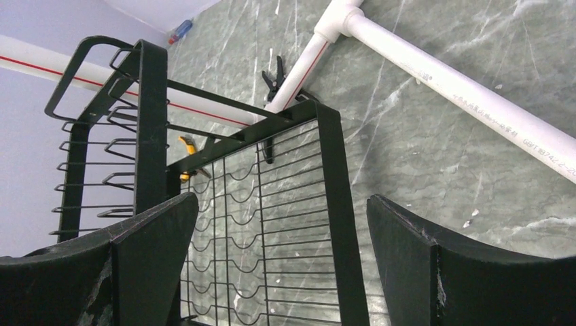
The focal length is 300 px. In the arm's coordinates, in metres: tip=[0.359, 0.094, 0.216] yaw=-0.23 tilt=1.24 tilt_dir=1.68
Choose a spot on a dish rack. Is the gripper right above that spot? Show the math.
Dish rack: pixel (270, 273)
Where the gripper would land: (431, 214)
Offset right in the image ~ -0.232 m
Offset up in the image ~ -0.076 m
Image right, in the arm's axes = (cos(yaw), sin(yaw)) = (cos(-0.23), sin(-0.23)) = (0.974, -0.228)
Image up, in the arm's axes = (-sin(yaw), cos(yaw)) = (0.228, 0.974)
Move = offset right * image right + offset up * image up = -0.232 * (0.974, -0.228) + (-0.076) * (0.228, 0.974) = (-0.243, -0.021) m
Goal = tip + move = (0.359, 0.094) + (-0.243, -0.021) = (0.116, 0.073) m
Length of the move = sqrt((-0.243)**2 + (-0.021)**2) = 0.244 m
Lined up (within 0.02 m)? 0.244 >= 0.02, so no
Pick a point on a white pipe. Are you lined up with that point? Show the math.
White pipe: pixel (24, 58)
Where the gripper would land: (431, 214)
Offset right in the image ~ -0.198 m
Offset up in the image ~ 0.121 m
Image right, in the arm's axes = (cos(yaw), sin(yaw)) = (cos(-0.23), sin(-0.23)) = (0.974, -0.228)
Image up, in the arm's axes = (-sin(yaw), cos(yaw)) = (0.228, 0.974)
Move = offset right * image right + offset up * image up = -0.198 * (0.974, -0.228) + 0.121 * (0.228, 0.974) = (-0.165, 0.163) m
Goal = tip + move = (0.359, 0.094) + (-0.165, 0.163) = (0.194, 0.257) m
Length of the move = sqrt((-0.165)**2 + 0.163**2) = 0.232 m
Lined up (within 0.02 m)? 0.232 >= 0.02, so no
